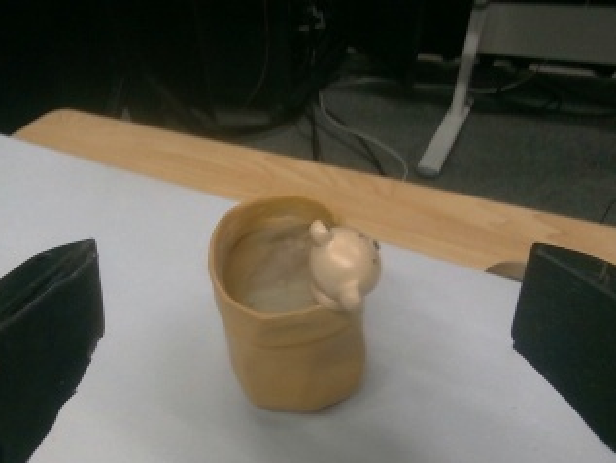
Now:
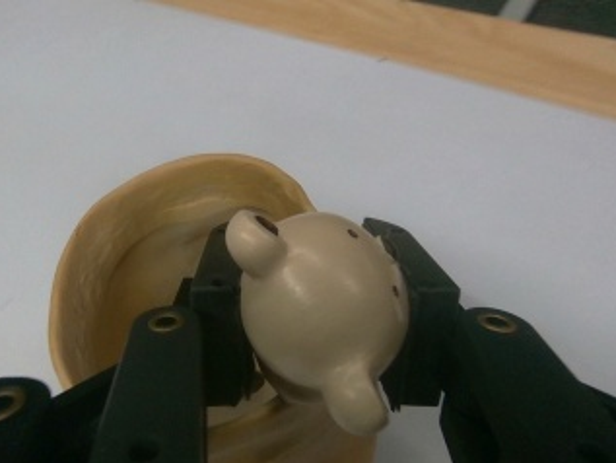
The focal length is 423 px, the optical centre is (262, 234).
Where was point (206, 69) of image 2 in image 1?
[162, 227]
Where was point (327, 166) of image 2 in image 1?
hidden
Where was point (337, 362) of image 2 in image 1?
moved
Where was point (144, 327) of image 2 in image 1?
on the gripper
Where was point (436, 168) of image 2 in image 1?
hidden
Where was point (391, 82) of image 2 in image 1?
hidden
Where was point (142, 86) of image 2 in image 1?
[109, 243]
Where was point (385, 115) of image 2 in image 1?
hidden
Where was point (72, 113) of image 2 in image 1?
hidden
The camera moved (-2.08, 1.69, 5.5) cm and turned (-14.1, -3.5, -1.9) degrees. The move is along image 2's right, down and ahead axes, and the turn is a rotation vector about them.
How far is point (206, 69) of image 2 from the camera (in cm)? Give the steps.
Same point in image 1: (162, 227)
Lens distortion: small
Corrected for the turn = (162, 227) rotated by (14.1, 3.5, 1.9) degrees = (188, 118)
Disparity in y = 118 - 69 = 49 px
Pixels from centre = 118 - 234 = -116 px
Depth = (focal length * move down - pixels from centre * move ahead) / disparity = (423 * 1.69 - (-116) * 5.5) / 49 = (714.87 - (-638)) / 49 = 1352.87 / 49 = 27.6 cm
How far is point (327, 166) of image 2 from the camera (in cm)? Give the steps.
Same point in image 1: hidden, so can't triangulate
Depth by eye ≈ 21.2 cm
